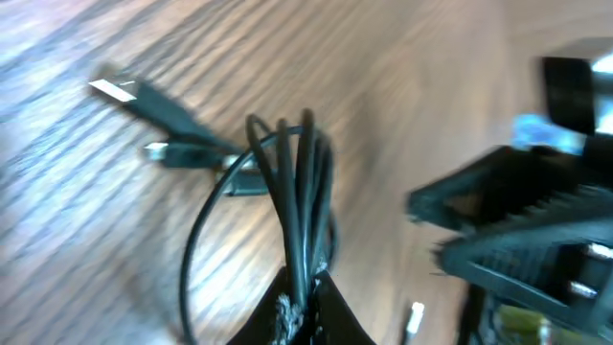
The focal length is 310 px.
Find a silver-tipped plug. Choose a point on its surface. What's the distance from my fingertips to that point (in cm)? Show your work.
Where the fingertips would meet: pixel (304, 283), depth ~ 9.5 cm
Silver-tipped plug: pixel (111, 81), depth ~ 12.2 cm
Forward = object depth - fingertip depth = 12.2 - 9.5 = 2.7 cm
Right of the fingertips ~ -7.6 cm
Down from the fingertips ~ -7.0 cm
Distance = sqrt(forward**2 + right**2 + down**2) = sqrt(2.7**2 + (-7.6)**2 + (-7.0)**2) = 10.7 cm
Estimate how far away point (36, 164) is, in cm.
10.4
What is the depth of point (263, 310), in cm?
6.6
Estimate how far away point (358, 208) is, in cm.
25.1
